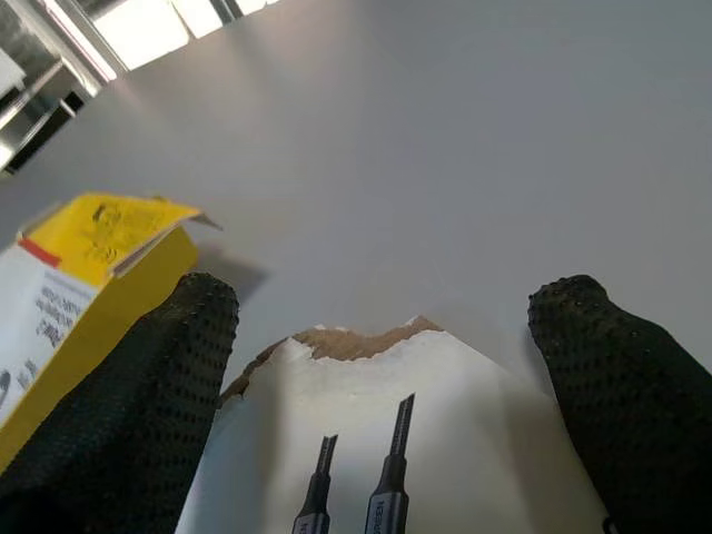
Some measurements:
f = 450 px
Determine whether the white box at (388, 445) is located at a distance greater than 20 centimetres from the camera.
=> no
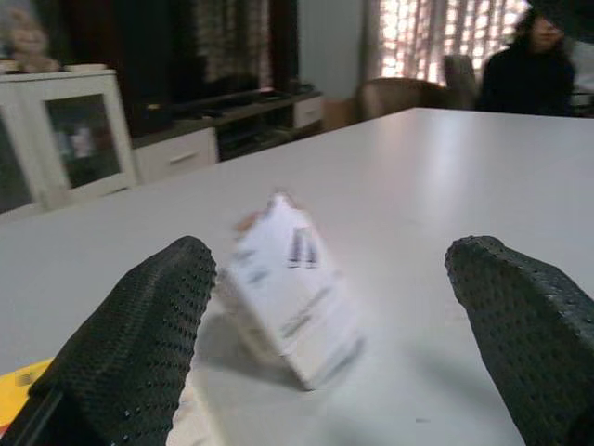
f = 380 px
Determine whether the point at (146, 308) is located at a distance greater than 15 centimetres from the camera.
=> no
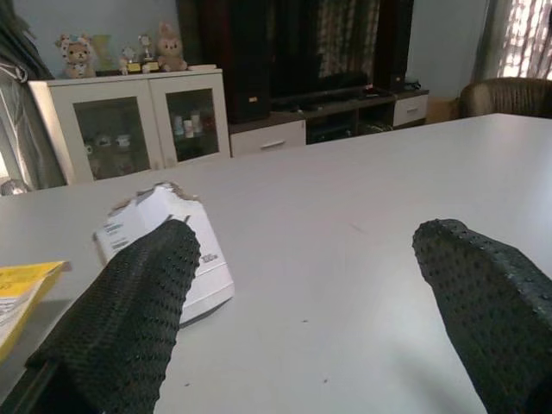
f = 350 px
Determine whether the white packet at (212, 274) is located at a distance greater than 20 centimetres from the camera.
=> yes
